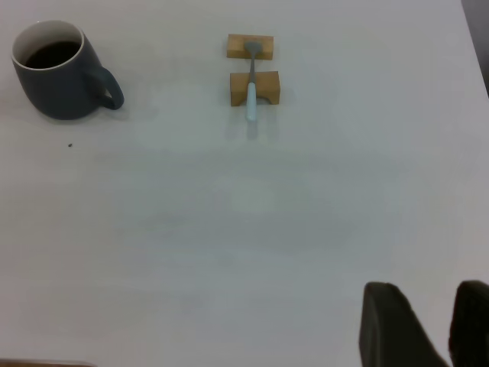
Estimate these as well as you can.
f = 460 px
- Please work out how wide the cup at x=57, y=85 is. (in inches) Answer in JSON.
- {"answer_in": 3.8}
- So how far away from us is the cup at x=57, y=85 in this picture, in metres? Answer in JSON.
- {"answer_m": 0.517}
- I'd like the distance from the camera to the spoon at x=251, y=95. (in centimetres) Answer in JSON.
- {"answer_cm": 55.6}
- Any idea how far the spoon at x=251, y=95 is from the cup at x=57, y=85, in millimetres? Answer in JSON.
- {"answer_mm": 219}
